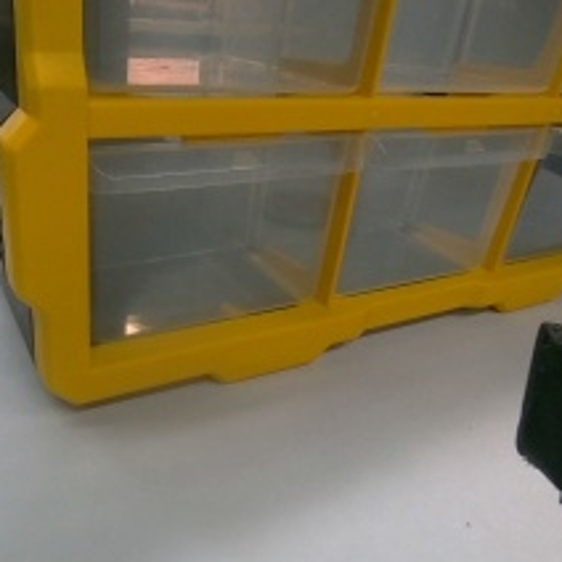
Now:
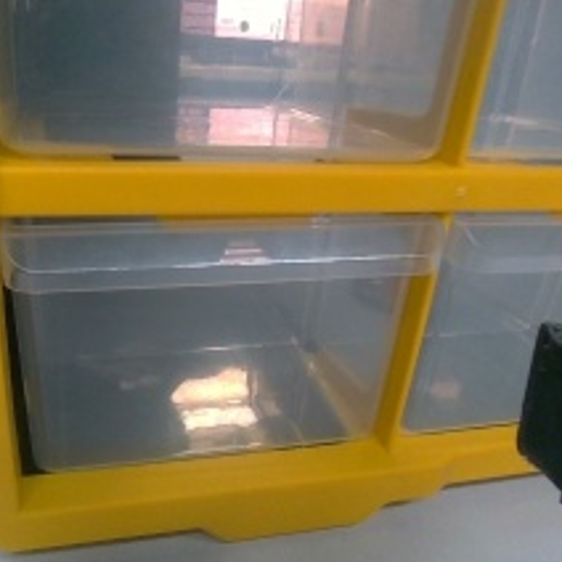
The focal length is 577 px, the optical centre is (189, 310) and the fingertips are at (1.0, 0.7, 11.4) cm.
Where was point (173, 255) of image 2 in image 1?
[199, 165]
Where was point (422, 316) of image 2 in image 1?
[350, 203]
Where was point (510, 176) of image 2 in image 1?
[403, 103]
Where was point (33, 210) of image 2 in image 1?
[114, 133]
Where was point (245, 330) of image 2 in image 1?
[211, 239]
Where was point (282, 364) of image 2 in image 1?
[237, 262]
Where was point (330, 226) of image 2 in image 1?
[295, 141]
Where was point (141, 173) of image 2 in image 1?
[181, 105]
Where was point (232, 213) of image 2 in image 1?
[236, 133]
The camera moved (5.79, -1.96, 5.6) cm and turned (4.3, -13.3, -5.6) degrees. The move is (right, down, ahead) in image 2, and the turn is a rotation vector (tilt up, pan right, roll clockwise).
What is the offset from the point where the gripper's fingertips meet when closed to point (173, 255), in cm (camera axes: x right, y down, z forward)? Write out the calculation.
Same point in image 1: (199, 165)
Lens distortion: small
Corrected for the turn = (199, 165) rotated by (-4.3, 13.3, 5.6) degrees = (347, 215)
Parallax in x = 347 - 173 = 174 px
Pixels from centre = 347 - 189 = 158 px
Depth = (focal length * move right - pixels from centre * move ahead) / parallax = (577 * 5.79 - 158 * 5.6) / 174 = (3340.83 - 884.8) / 174 = 2456.03 / 174 = 14.1 cm
Right of the camera = (x - centre x) * depth / focal length = (173 - 189) * 14.1 / 577 = -0.4 cm
Down from the camera = (y - centre y) * depth / focal length = (255 - 310) * 14.1 / 577 = -1.3 cm
Offset = (right, down, depth) - fingertips = (-0.4, -1.3, 14.1) - (1.0, 0.7, 11.4) = (-1.4, -2.0, 2.7) cm
Between the fingers? no
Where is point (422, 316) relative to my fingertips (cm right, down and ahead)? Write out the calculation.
Same point in image 1: (350, 203)
Lens distortion: small
Corrected for the turn = (350, 203) rotated by (-4.3, 13.3, 5.6) degrees = (513, 263)
Parallax in x = 513 - 422 = 91 px
Pixels from centre = 513 - 189 = 324 px
Depth = (focal length * move right - pixels from centre * move ahead) / parallax = (577 * 5.79 - 324 * 5.6) / 91 = (3340.83 - 1814.4) / 91 = 1526.43 / 91 = 16.8 cm
Right of the camera = (x - centre x) * depth / focal length = (422 - 189) * 16.8 / 577 = 6.8 cm
Down from the camera = (y - centre y) * depth / focal length = (316 - 310) * 16.8 / 577 = 0.2 cm
Offset = (right, down, depth) - fingertips = (6.8, 0.2, 16.8) - (1.0, 0.7, 11.4) = (5.8, -0.5, 5.4) cm
Between the fingers? no
